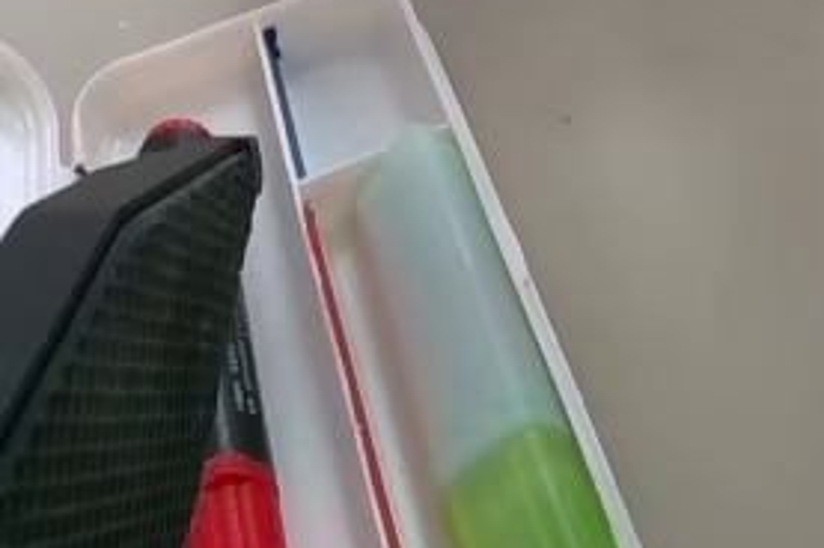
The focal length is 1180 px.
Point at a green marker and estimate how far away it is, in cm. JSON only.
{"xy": [498, 457], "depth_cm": 20.4}
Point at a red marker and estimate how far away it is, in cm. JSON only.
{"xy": [230, 498], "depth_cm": 20.8}
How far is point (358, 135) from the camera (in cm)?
28.0
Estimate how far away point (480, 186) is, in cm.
24.9
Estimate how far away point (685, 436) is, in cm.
21.8
